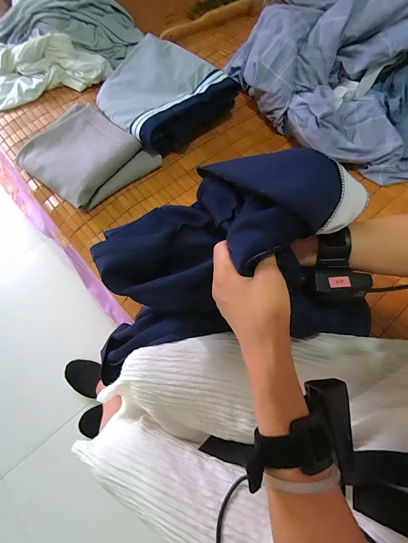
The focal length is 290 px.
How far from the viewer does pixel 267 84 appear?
63.8 cm

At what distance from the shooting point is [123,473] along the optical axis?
15.15 inches

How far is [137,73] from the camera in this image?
65.8cm

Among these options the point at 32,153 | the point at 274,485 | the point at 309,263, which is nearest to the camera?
the point at 274,485

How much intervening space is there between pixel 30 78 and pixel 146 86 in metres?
0.317

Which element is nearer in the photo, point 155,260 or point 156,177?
point 155,260

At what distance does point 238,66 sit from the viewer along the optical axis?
704 mm

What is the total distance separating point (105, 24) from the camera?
772 mm

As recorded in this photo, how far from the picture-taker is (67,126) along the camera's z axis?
2.054ft

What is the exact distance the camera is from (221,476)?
36.6cm

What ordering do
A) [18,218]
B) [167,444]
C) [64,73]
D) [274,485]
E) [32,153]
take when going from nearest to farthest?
[274,485], [167,444], [32,153], [64,73], [18,218]

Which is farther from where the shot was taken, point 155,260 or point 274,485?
point 155,260

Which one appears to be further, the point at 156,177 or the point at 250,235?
the point at 156,177

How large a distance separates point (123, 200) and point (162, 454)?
45.5 cm

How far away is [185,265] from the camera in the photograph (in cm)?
34.8

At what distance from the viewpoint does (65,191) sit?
1.868 feet

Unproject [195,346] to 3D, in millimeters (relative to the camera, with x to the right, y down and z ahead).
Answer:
(-13, 108, 420)

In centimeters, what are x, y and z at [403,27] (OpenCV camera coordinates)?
(40.2, -49.2, 58.3)

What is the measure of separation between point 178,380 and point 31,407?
0.892 m

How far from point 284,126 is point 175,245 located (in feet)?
1.666

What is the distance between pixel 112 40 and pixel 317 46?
1.751ft

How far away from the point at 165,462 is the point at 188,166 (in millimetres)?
540

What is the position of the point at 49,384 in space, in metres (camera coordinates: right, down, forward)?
(-0.573, 0.420, 1.075)
